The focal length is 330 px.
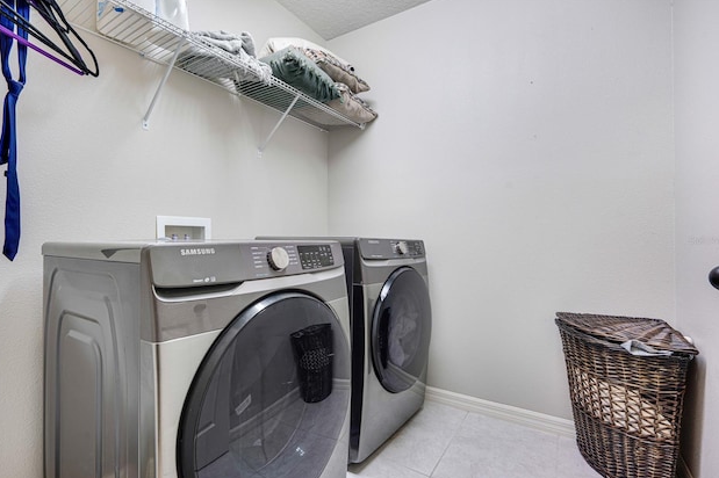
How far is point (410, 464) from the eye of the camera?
1376mm

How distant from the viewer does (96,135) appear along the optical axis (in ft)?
3.81

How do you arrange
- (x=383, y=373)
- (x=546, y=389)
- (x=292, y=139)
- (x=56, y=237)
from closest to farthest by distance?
(x=56, y=237)
(x=383, y=373)
(x=546, y=389)
(x=292, y=139)

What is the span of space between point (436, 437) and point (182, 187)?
63.4 inches

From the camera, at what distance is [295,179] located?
6.65ft

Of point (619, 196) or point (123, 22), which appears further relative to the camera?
point (619, 196)

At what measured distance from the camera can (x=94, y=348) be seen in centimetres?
76

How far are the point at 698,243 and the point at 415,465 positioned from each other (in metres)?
1.35

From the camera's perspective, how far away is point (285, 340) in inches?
33.1

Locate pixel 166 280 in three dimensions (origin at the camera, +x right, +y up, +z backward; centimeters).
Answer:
(-37, -8, -63)

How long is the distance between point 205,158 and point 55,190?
567 mm

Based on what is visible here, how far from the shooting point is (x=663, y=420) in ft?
3.72

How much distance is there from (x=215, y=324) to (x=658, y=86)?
75.7 inches

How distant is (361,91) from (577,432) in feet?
6.61

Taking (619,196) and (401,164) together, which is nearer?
(619,196)

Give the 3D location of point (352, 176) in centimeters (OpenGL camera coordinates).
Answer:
(-5, 42, -222)

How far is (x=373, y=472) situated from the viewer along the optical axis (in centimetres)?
133

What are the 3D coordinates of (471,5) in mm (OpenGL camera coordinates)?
(614, 1288, -1833)

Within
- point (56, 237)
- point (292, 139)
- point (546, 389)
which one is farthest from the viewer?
point (292, 139)

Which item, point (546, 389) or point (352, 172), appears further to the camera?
point (352, 172)

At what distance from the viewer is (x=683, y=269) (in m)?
1.29

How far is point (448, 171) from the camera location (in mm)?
1888

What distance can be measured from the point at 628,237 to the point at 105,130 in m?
2.14
